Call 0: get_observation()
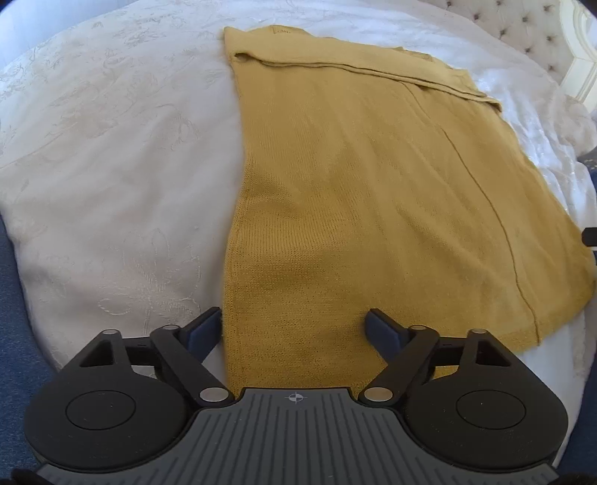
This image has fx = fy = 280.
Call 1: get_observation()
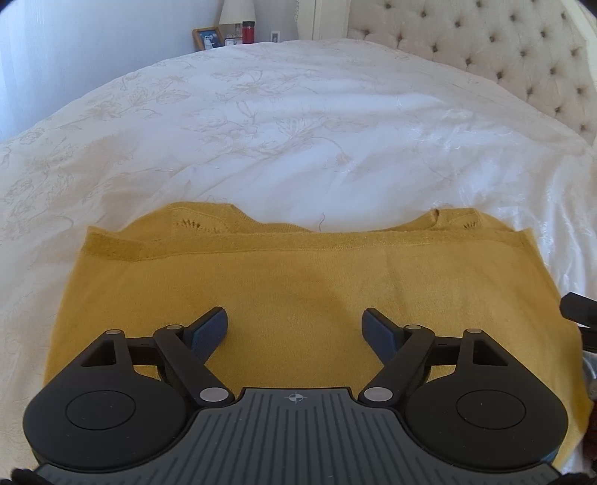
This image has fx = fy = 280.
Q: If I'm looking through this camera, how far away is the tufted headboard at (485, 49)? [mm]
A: 725
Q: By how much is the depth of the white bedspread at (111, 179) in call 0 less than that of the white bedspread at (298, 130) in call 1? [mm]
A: 155
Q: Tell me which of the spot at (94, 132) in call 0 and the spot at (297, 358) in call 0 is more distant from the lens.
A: spot at (94, 132) in call 0
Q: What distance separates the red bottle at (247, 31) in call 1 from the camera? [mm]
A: 990
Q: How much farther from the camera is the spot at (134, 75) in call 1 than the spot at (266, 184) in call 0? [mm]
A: 285
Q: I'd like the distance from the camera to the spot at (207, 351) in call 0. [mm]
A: 115
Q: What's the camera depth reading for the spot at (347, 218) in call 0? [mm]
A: 169
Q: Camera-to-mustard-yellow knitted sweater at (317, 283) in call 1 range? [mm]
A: 177
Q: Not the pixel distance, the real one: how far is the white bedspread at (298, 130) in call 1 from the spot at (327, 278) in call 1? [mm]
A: 221
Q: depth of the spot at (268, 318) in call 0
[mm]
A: 134
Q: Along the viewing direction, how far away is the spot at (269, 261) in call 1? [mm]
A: 187
